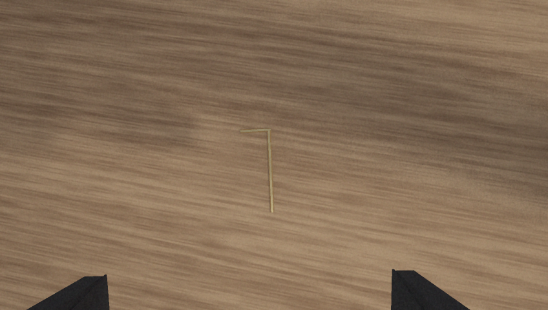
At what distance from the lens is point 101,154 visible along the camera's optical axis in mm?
388

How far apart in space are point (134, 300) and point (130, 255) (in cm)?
4.6

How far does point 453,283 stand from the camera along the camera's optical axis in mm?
349

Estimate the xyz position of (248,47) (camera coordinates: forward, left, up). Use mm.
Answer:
(379, 26, 111)

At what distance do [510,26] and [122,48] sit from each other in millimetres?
392

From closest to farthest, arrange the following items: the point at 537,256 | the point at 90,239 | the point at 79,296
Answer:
1. the point at 79,296
2. the point at 537,256
3. the point at 90,239

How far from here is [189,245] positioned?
0.375 meters

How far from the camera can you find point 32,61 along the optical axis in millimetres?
400

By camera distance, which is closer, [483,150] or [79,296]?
[79,296]

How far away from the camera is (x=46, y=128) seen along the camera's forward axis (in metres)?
0.395

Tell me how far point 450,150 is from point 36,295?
0.449m

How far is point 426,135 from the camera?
358mm

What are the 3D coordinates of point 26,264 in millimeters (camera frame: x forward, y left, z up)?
(390, 263, -116)

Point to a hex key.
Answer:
[269, 161]

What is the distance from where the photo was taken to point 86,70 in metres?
0.394

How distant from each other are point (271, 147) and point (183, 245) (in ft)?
0.442

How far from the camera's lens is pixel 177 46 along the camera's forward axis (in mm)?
386
